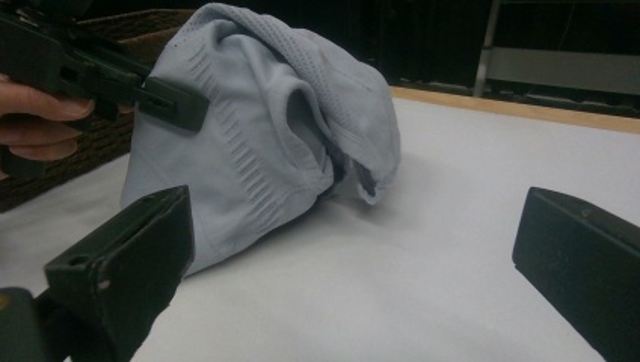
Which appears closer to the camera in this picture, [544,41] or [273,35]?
[273,35]

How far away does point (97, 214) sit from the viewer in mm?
300

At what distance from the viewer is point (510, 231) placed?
0.806ft

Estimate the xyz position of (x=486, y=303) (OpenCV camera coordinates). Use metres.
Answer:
(0.102, 0.075, 0.198)

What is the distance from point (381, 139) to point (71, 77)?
18.8 centimetres

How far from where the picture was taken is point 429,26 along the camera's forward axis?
6.320 feet

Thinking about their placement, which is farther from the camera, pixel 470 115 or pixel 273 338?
pixel 470 115

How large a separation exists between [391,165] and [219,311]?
15.0 cm

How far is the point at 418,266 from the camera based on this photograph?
0.743 ft

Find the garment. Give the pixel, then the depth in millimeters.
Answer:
[264, 136], 213 millimeters

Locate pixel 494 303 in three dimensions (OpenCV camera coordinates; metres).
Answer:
(0.106, 0.075, 0.198)

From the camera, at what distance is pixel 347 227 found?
0.263m

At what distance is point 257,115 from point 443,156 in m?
0.212

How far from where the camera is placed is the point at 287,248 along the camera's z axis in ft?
0.820

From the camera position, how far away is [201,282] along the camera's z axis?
22.9 cm

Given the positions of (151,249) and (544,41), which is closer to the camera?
(151,249)

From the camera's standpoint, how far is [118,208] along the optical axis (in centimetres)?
30.7

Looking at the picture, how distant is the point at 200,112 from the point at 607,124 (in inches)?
18.82
